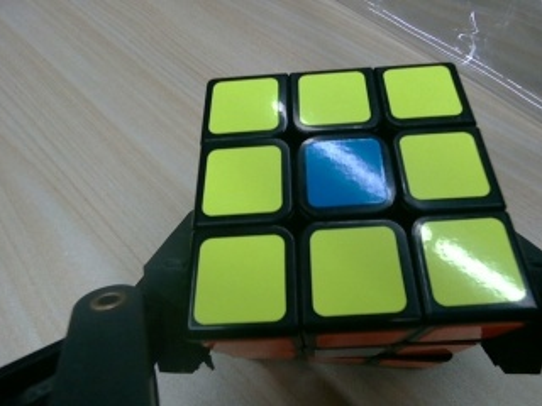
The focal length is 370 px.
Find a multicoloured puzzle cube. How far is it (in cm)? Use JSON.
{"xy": [358, 269], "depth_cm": 5.2}
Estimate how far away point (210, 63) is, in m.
0.168
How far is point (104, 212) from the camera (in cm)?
13.2
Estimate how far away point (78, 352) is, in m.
0.053
